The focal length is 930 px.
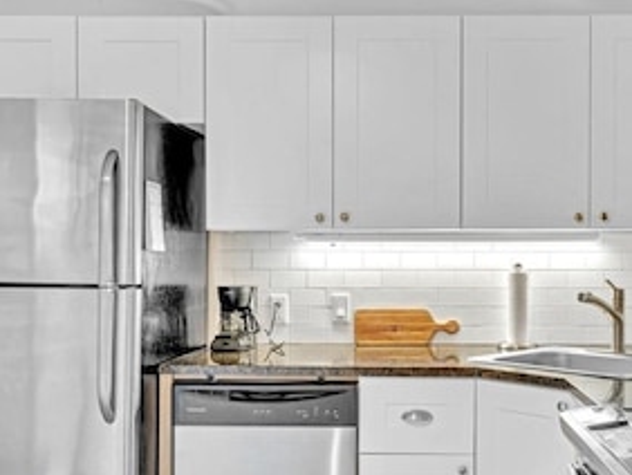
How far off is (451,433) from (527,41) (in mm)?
1484

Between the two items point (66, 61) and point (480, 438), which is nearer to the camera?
point (480, 438)

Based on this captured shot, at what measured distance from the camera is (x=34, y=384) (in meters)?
3.00

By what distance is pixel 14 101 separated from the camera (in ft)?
9.97

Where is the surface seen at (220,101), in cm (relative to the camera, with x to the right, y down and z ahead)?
(-35, -51, 360)

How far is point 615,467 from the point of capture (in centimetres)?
148

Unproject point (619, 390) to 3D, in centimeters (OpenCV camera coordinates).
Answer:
(83, 42, 247)

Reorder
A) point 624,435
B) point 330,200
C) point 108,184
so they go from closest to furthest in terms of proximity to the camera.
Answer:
point 624,435 < point 108,184 < point 330,200

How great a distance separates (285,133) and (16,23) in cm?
109

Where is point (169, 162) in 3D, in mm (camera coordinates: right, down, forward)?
(-502, -257, 3314)

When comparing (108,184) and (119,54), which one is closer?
(108,184)

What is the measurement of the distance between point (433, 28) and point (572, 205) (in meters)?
0.85

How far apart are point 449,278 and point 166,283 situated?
118 cm

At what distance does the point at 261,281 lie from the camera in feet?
12.7

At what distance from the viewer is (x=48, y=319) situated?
3.00 m

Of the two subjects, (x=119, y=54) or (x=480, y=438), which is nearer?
(x=480, y=438)

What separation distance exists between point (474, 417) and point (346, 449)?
447mm

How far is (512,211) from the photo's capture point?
3.46m

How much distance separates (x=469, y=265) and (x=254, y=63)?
1167mm

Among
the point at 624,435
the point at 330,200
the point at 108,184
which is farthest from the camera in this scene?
the point at 330,200

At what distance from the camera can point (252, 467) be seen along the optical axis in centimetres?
314

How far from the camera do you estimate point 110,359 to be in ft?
9.74

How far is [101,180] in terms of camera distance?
297 cm
